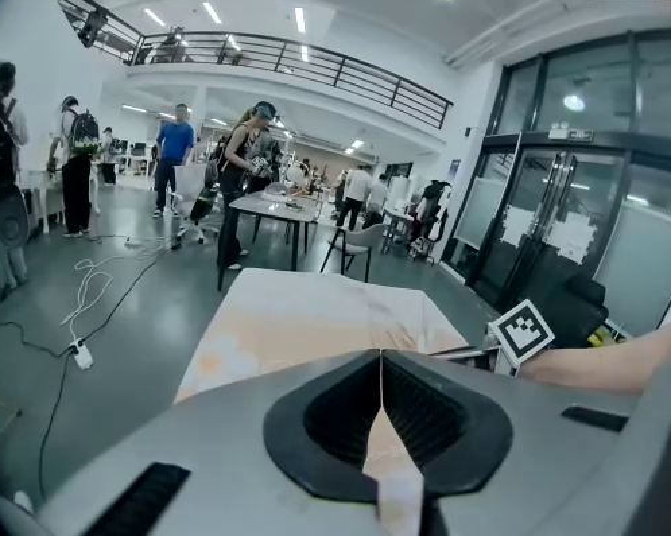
The range from the camera to the spot at pixel <501, 270> is 2.40 meters.
The distance from the camera to the spot at pixel <396, 194> comes out to 4.84 meters.
Between the spot at pixel <518, 257> and the spot at pixel <474, 209>, the object deeper in the scene is the spot at pixel <474, 209>.
Of the two, the spot at pixel <503, 224> and the spot at pixel <559, 232>, the one nearest the camera is the spot at pixel <559, 232>.
From the viewpoint of this photo, the spot at pixel <536, 152> is 1.75 meters away.
